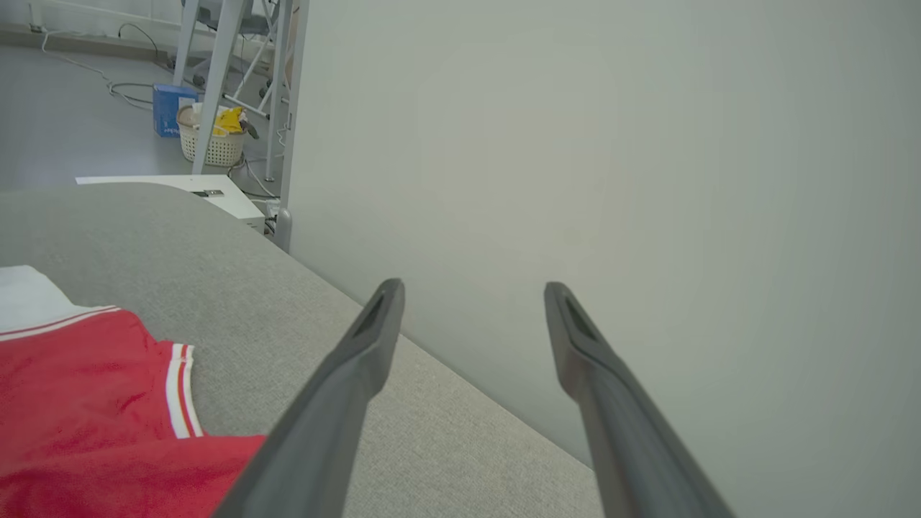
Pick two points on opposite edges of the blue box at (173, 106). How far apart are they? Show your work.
Actual size ≈ 20.9 cm
Edges: (172, 136), (175, 86)
Size in pixels = √((175 − 172)² + (136 − 86)²) = 50 px
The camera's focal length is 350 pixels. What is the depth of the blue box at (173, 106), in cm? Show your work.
Depth = focal length × actual size ÷ size in pixels = 350 × 20.9 ÷ 50 = 146.3 cm
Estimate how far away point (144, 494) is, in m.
0.177
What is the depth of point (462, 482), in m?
0.287
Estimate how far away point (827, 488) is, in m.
0.390
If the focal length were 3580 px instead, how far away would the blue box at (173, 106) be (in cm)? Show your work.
Depth = focal length × actual size ÷ size in pixels = 3580 × 20.9 ÷ 50 = 1496.4 cm
